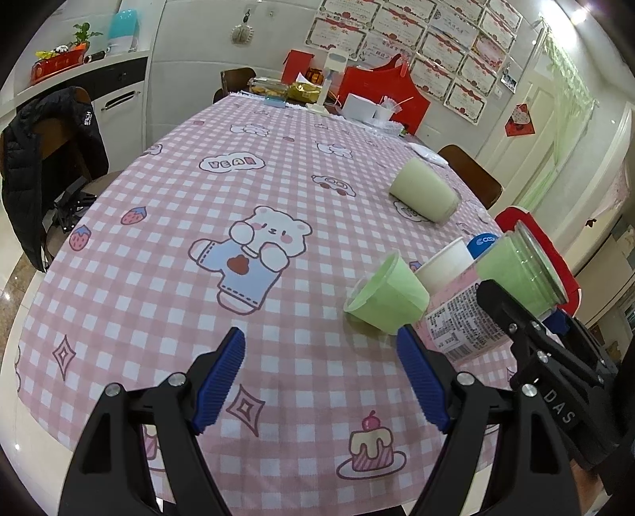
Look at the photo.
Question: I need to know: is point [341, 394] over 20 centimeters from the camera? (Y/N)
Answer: N

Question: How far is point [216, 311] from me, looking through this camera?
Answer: About 16.8 centimeters.

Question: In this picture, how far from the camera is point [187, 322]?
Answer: The camera is 15.3 centimeters from point [187, 322].

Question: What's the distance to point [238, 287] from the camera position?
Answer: Its depth is about 18.8 centimeters.

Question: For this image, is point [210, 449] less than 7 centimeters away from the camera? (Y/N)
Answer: N

